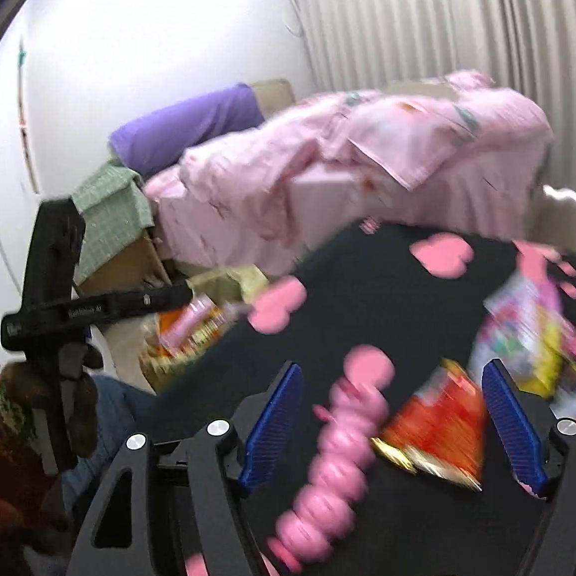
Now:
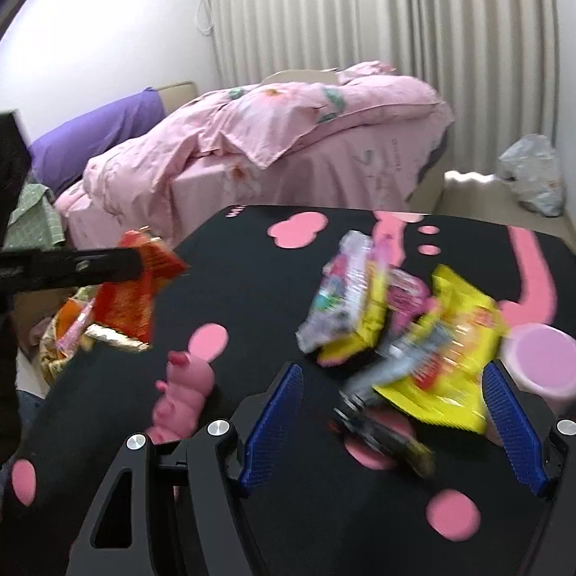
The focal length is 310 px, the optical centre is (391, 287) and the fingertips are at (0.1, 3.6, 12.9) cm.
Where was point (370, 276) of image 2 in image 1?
[542, 323]
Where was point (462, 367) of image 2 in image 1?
out of view
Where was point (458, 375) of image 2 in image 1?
out of view
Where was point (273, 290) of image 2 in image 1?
[432, 320]
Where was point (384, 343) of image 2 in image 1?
[558, 389]
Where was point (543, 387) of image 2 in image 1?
out of view
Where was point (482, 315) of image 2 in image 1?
out of view
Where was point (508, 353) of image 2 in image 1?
out of view
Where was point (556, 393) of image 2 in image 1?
out of view
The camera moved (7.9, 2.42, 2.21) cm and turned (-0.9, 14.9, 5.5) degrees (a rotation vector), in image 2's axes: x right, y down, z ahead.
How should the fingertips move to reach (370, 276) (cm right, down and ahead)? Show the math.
In image 1: (542, 323)
Lens distortion: too large to triangulate
Estimated depth ≈ 23.3 cm
Right of the camera = (x - centre x) × depth / focal length = (370 - 391) × 23.3 / 310 = -1.6 cm
Down from the camera = (y - centre y) × depth / focal length = (276 - 287) × 23.3 / 310 = -0.8 cm
Offset = (right, down, depth) - fingertips = (-1.6, -0.8, 23.3) - (0.1, 3.6, 12.9) = (-1.7, -4.4, 10.4) cm
Would closing now pinch that exact spot? no
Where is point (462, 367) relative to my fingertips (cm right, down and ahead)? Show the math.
In image 1: out of view, so can't triangulate
Estimated depth ≈ 20.1 cm
Right of the camera ≈ 4.8 cm
Down from the camera ≈ 5.4 cm
Offset = (right, down, depth) - fingertips = (4.8, 5.4, 20.1) - (0.1, 3.6, 12.9) = (4.7, 1.8, 7.2) cm
Would closing now pinch that exact spot? no
